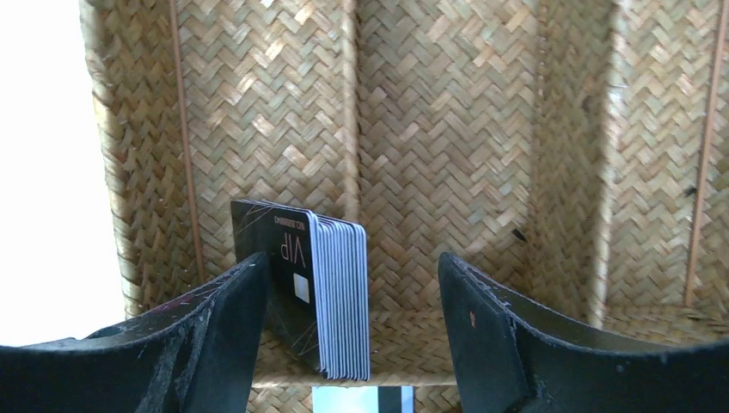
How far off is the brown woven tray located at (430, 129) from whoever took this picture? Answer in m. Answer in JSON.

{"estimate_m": 0.177}

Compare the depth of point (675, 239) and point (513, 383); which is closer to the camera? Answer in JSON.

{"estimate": "point (513, 383)"}

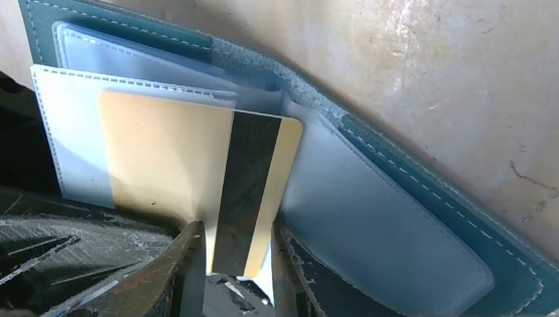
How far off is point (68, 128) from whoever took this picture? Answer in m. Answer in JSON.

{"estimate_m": 0.124}

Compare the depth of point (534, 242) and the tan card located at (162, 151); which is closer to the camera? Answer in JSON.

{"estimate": "point (534, 242)"}

